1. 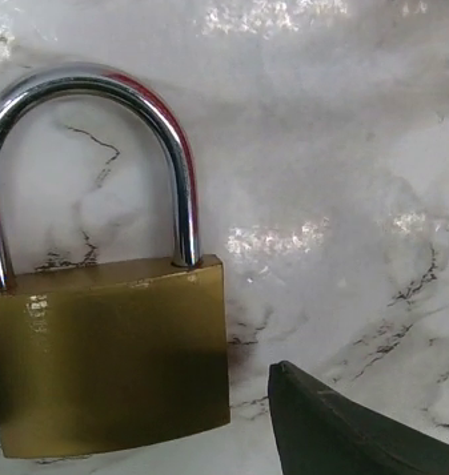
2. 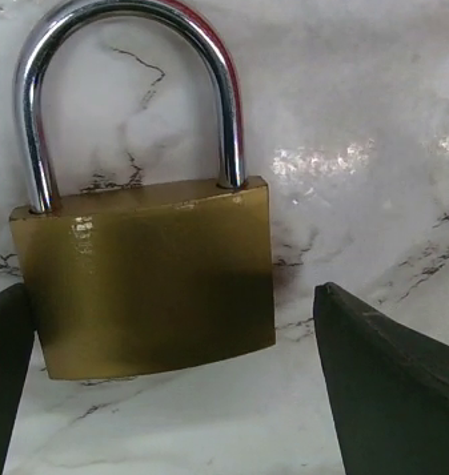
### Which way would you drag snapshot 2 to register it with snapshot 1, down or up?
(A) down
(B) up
A

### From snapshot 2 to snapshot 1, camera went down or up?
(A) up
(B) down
A

